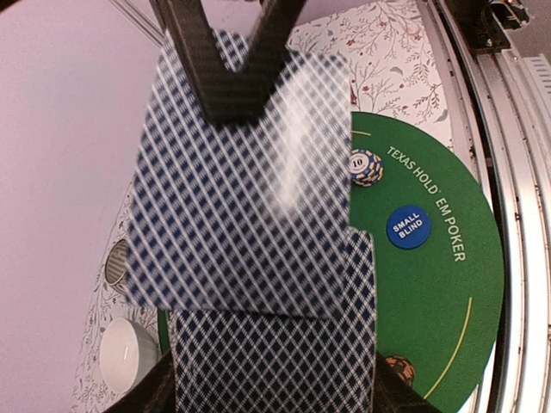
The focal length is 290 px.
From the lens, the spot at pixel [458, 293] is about 230 mm away.
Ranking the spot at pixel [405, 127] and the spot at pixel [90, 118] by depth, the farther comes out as the spot at pixel [90, 118].
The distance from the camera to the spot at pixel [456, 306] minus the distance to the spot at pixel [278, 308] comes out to 154 mm.
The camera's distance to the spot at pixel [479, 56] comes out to 318 mm.
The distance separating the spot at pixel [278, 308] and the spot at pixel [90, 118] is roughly 732 mm.
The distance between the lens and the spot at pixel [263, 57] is 76 mm.
